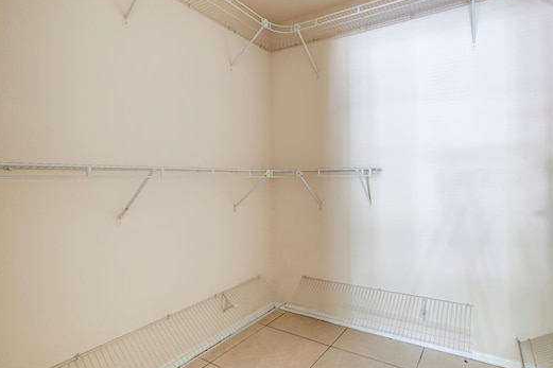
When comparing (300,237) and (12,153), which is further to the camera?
(300,237)

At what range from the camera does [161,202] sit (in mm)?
1851

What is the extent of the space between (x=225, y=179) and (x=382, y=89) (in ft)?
4.41

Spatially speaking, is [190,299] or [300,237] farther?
[300,237]

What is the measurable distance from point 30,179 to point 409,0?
2.31 meters

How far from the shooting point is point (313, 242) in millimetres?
2469

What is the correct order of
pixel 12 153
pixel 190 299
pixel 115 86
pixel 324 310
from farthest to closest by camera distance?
pixel 324 310
pixel 190 299
pixel 115 86
pixel 12 153

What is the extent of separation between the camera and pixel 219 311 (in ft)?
7.17

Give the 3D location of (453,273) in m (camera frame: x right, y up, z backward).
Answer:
(1.17, -0.59, -1.87)

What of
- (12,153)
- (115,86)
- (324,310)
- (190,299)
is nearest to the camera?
(12,153)

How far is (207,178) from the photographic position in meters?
2.13

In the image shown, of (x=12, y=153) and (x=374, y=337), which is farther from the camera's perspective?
(x=374, y=337)

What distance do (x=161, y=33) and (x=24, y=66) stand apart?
743mm

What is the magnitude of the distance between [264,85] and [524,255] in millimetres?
2262

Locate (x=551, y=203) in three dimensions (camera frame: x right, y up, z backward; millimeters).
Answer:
(1571, -109, -1564)

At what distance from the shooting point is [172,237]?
1.91 metres

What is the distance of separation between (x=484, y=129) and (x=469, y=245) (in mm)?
738

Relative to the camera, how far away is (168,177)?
188cm

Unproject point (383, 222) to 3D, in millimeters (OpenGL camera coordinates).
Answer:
(795, -280, -2121)

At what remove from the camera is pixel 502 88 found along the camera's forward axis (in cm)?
168

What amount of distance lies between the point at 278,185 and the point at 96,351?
1656 millimetres

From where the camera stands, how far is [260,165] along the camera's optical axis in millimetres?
2586

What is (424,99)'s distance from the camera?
76.3 inches
